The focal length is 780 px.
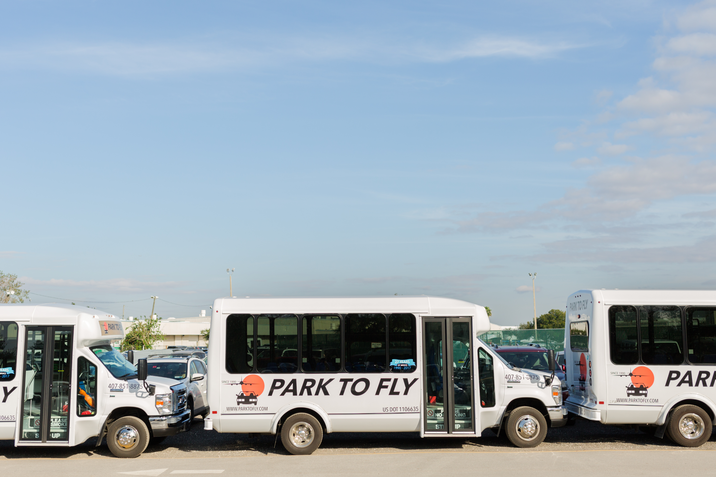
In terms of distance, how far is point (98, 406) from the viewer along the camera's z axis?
13.0 metres

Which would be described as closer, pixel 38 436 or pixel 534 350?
pixel 38 436

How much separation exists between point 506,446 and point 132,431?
643 centimetres

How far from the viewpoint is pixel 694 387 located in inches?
537

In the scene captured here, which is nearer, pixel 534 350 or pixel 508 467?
pixel 508 467

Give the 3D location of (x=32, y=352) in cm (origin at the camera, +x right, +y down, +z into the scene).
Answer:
(-550, 193, 1300)

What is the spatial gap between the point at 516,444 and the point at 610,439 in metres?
2.26

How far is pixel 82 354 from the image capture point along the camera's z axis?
42.6ft

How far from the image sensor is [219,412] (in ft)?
43.1

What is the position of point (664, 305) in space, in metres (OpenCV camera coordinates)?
(5.35, 1.17, 13.78)

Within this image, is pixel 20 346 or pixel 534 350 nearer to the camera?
pixel 20 346

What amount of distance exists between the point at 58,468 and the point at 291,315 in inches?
173

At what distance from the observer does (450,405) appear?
13.3 metres

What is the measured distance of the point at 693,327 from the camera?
1375 cm

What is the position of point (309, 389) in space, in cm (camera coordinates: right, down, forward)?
(-83, 256, 1321)

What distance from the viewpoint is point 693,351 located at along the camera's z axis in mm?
13723

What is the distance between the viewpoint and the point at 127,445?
1306 centimetres

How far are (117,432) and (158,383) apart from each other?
1114 mm

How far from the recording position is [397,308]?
1341cm

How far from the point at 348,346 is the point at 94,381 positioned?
432cm

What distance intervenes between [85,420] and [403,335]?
5.50m
